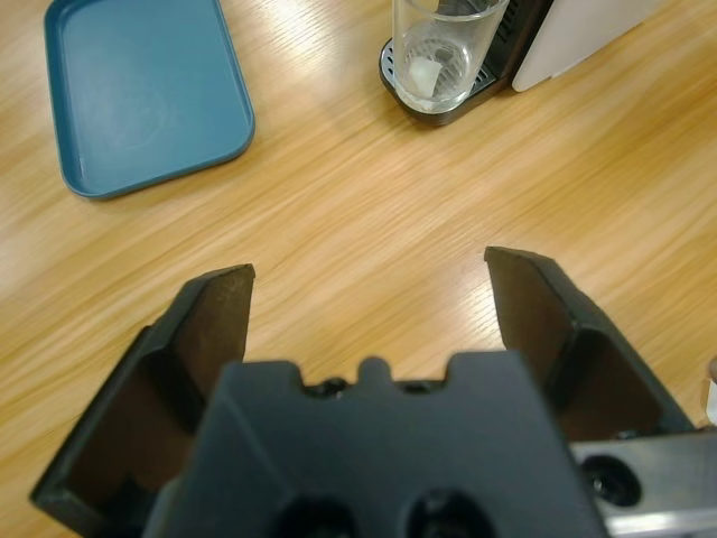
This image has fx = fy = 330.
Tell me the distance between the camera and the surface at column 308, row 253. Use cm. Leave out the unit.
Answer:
27.5
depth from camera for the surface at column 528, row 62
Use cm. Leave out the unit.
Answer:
25.6
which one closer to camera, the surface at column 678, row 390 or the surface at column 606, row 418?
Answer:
surface at column 606, row 418
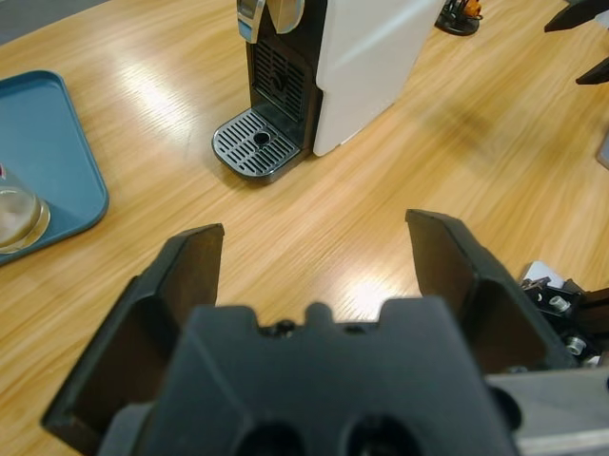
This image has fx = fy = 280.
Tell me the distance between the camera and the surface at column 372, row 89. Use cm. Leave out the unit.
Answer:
32.0
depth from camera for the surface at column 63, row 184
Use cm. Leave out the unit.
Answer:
28.8
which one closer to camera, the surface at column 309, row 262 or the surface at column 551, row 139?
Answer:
surface at column 309, row 262
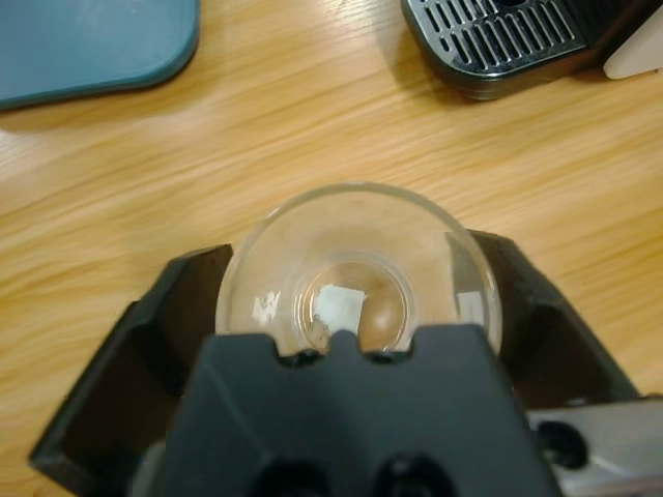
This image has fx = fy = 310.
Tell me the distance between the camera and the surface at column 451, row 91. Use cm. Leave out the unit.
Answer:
17.2
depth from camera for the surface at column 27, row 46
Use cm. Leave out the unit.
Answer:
18.2
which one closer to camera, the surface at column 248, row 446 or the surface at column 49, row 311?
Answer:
surface at column 248, row 446
